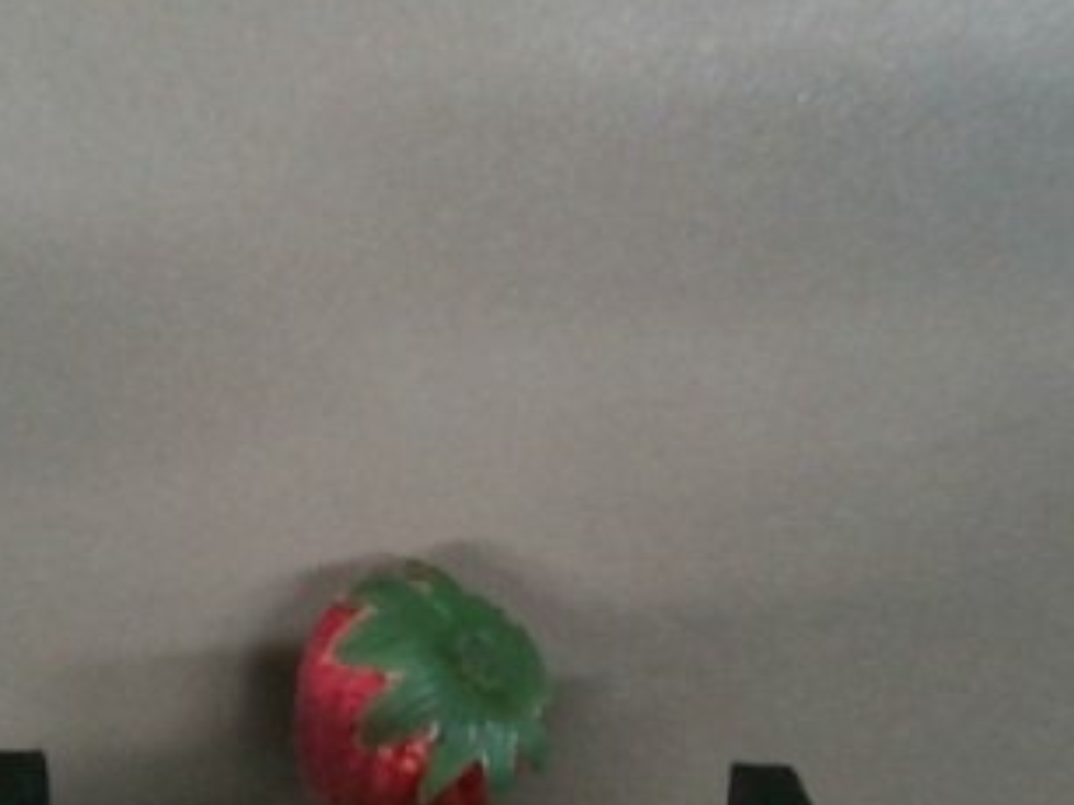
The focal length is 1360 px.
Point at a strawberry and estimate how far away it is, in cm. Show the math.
Pixel: (428, 687)
Edge pixels: (322, 798), (503, 618)
Size in pixels = sqrt((503 - 322)^2 + (798 - 618)^2) = 255 px
Actual size ≈ 3.1 cm
Distance = focal length * actual size / size in pixels = 1360 * 3.1 / 255 = 16.5 cm
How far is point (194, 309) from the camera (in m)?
0.17
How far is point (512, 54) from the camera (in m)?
0.17
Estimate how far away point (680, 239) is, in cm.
17.8
